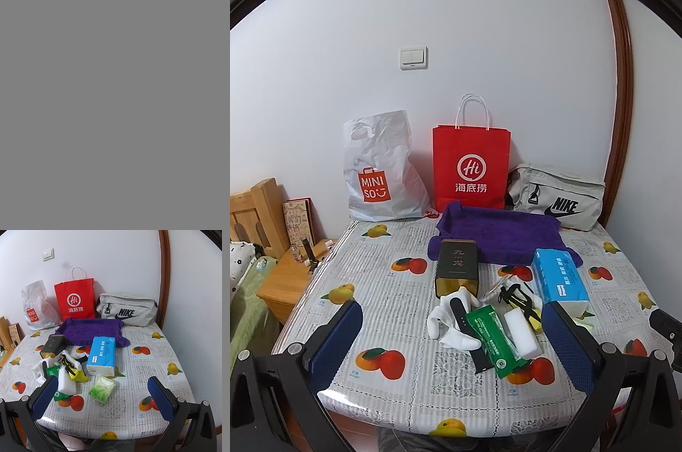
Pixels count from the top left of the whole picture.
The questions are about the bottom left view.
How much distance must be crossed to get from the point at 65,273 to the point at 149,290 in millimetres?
603

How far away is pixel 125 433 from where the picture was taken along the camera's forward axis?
0.194 metres

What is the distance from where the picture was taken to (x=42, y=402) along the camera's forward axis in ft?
0.204

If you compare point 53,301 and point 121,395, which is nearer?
point 121,395

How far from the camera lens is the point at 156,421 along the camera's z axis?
0.212 metres

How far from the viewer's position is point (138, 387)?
0.310 metres

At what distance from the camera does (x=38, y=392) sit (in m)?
0.064

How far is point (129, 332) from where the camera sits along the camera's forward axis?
56.4 cm

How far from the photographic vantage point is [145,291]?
68.1 cm

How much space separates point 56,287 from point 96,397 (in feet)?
2.026

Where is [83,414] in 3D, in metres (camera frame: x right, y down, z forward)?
(-0.073, 0.205, 0.235)

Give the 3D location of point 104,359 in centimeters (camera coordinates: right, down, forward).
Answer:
(-2.0, 5.8, 33.3)

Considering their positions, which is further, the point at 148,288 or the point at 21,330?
the point at 21,330

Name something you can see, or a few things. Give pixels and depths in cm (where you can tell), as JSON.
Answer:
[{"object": "yellow mesh pouch", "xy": [81, 375]}, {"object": "red paper bag", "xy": [75, 300], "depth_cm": 57.4}]

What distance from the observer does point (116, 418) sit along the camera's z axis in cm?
22.8

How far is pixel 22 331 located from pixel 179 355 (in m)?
1.357

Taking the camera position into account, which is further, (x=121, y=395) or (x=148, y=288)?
(x=148, y=288)

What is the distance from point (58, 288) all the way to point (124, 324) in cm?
46.3
